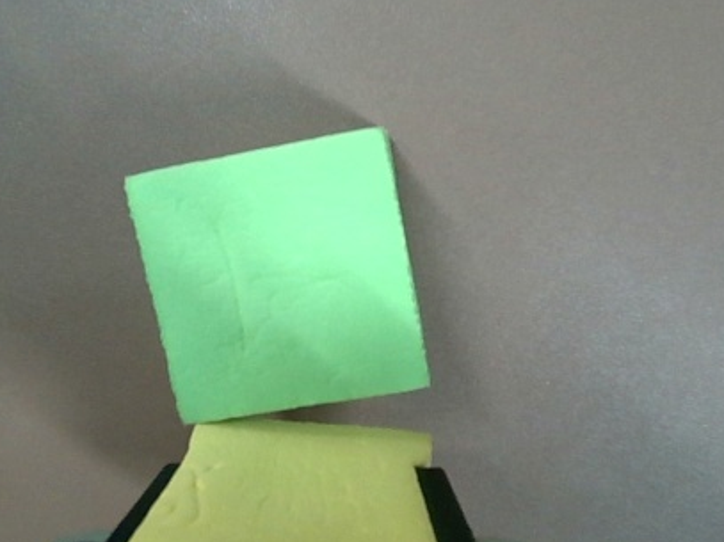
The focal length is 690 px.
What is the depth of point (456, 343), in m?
0.22
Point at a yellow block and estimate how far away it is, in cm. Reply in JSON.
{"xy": [289, 530], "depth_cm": 12.4}
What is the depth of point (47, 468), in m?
0.23
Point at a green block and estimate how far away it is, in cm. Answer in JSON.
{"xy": [276, 272], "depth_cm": 15.5}
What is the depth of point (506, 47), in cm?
20.4
